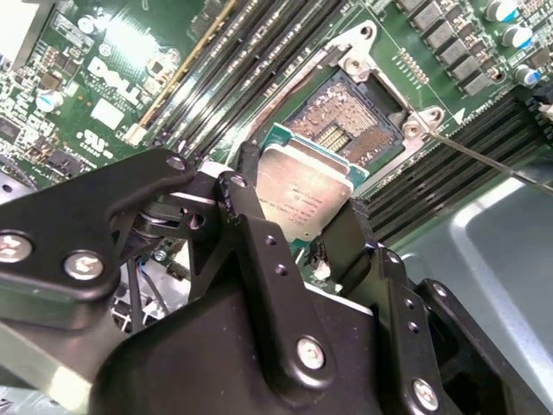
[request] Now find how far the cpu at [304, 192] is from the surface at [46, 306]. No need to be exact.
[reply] 11 centimetres.
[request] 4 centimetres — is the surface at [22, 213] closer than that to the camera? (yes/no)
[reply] No.
